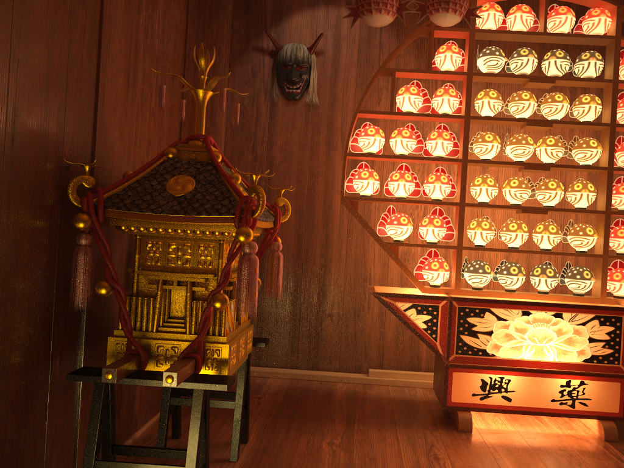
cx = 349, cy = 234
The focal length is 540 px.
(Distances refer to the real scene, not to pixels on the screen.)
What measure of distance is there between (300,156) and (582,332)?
189 cm

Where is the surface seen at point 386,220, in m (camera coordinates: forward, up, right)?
(2.82, 0.07, 0.19)

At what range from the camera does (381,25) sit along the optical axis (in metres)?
2.54

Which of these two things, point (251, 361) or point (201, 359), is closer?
point (201, 359)

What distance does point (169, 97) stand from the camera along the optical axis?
2.40m

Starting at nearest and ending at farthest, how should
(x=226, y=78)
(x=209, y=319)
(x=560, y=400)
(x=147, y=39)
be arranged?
(x=209, y=319), (x=147, y=39), (x=560, y=400), (x=226, y=78)

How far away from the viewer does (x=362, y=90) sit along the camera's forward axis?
3.36m

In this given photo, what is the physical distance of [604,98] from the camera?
9.14 feet

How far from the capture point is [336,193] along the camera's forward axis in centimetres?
336

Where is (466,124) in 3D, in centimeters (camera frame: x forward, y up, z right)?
(272, 56, 59)

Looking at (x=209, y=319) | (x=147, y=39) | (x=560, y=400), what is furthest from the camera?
(x=560, y=400)

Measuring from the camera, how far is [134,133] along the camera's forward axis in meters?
2.06

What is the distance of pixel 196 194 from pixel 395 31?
2162mm

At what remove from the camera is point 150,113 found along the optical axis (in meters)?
2.20

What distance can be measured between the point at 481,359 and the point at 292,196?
1.51 m

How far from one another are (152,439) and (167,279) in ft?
3.00

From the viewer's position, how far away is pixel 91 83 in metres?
1.72

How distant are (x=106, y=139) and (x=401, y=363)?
2214 millimetres

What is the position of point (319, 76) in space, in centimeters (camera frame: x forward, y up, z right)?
(337, 98, -19)

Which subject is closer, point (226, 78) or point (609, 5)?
point (609, 5)

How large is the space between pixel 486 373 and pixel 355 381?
3.02 feet

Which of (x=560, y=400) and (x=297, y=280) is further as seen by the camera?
(x=297, y=280)

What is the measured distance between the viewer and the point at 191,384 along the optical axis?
1.52m
